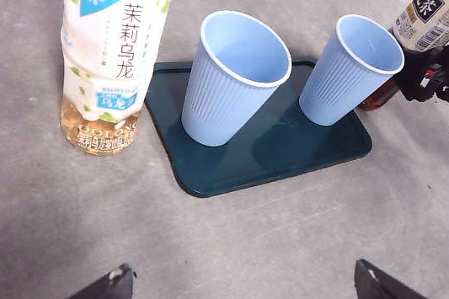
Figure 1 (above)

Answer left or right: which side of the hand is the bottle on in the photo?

left

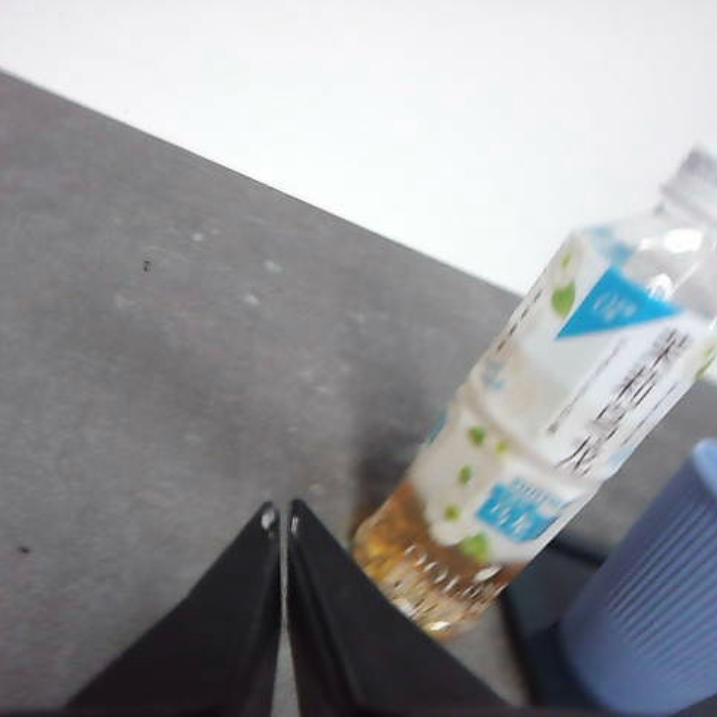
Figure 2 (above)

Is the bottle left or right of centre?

right

